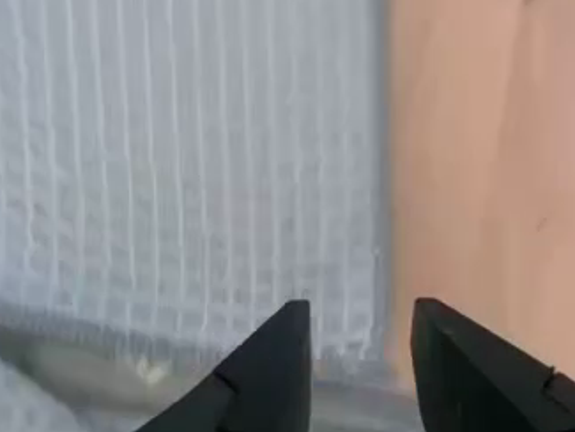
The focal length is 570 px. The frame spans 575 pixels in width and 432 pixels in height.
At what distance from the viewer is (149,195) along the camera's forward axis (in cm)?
16.3

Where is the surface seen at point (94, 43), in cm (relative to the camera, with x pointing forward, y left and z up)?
(15.9, 5.3, 4.7)

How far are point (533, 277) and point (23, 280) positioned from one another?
0.497 ft

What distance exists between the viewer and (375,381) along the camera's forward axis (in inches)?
6.83

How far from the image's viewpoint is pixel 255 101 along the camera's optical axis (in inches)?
6.49

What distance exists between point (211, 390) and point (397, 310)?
112mm

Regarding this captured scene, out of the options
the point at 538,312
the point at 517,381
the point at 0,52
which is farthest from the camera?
the point at 538,312

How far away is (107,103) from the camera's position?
16.1cm

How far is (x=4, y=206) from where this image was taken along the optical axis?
0.522 ft

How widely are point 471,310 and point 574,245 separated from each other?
39 millimetres

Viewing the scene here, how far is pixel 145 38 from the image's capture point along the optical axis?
161mm

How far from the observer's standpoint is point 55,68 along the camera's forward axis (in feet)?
0.52

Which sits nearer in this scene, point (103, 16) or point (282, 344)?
point (282, 344)

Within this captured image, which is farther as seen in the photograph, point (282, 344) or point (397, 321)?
point (397, 321)

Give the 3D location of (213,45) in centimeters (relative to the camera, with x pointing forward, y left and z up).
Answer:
(16.3, 2.1, 4.8)

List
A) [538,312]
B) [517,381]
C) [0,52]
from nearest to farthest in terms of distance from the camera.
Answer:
[517,381]
[0,52]
[538,312]

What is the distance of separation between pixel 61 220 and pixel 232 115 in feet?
0.18

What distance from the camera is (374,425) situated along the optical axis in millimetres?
173

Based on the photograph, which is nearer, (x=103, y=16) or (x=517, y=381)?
(x=517, y=381)

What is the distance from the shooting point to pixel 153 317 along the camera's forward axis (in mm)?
165

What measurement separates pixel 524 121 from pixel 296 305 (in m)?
0.11

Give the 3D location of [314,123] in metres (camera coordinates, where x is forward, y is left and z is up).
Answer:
(0.167, -0.008, 0.027)
